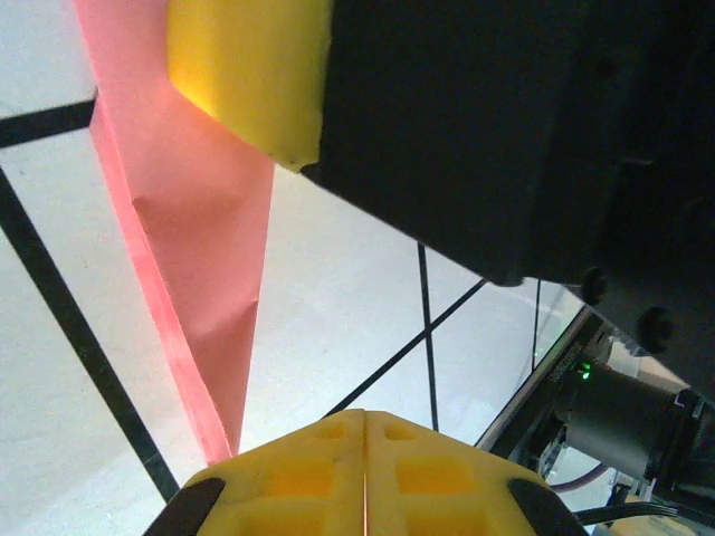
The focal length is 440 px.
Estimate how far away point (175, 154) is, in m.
0.084
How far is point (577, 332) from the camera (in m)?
0.325
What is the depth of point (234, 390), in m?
0.108
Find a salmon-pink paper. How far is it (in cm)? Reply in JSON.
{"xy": [190, 189], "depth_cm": 8.8}
